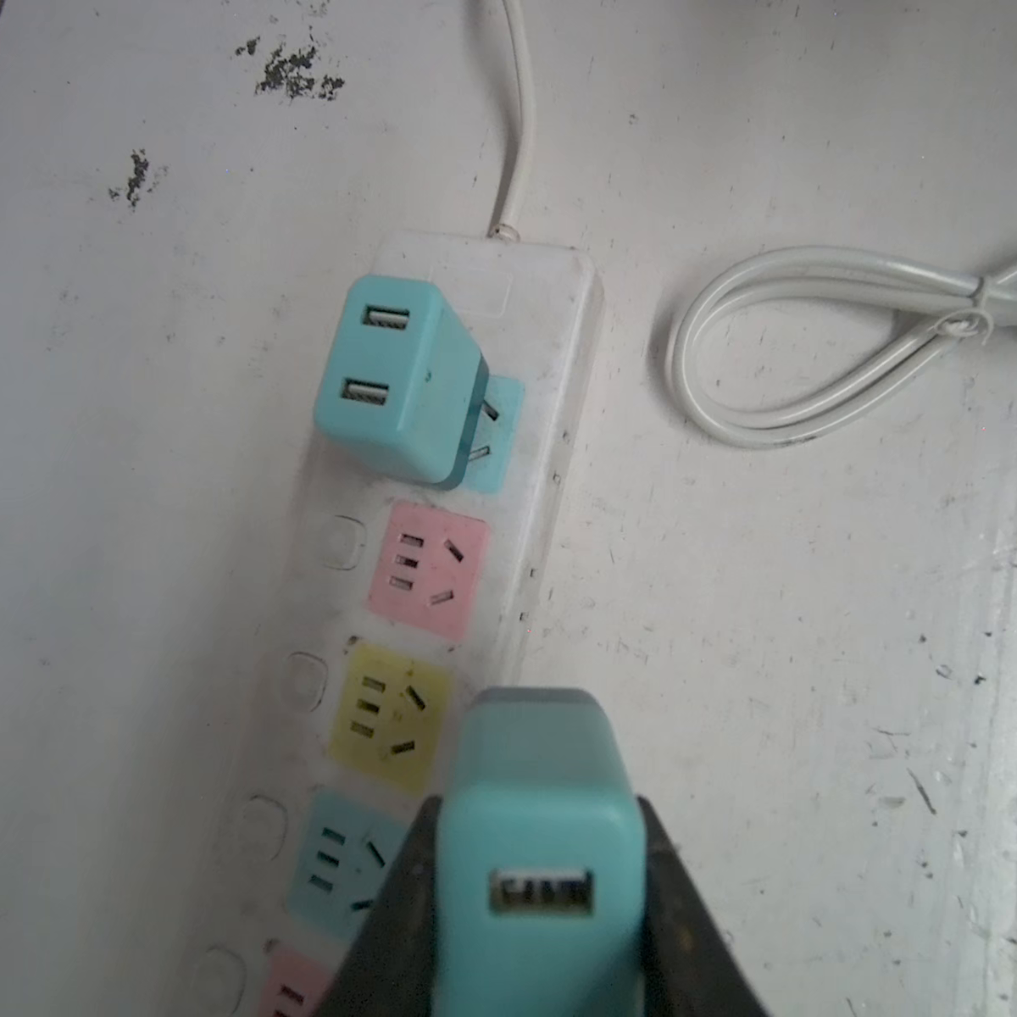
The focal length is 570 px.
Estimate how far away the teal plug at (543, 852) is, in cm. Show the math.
Physical span ≈ 2.5 cm
Edges: (437, 852), (646, 853)
Span in the image = √((646 − 437)² + (853 − 852)²) = 209 px
Depth = focal length × physical span / span in the image = 570 × 2.5 / 209 = 6.8 cm
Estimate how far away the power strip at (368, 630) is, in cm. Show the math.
Physical span ≈ 8.1 cm
Edges: (274, 605), (516, 670)
Span in the image = √((516 − 274)² + (670 − 605)²) = 251 px
Depth = focal length × physical span / span in the image = 570 × 8.1 / 251 = 18.4 cm
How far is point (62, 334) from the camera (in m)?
0.273
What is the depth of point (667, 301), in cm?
20.0
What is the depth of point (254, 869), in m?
0.172
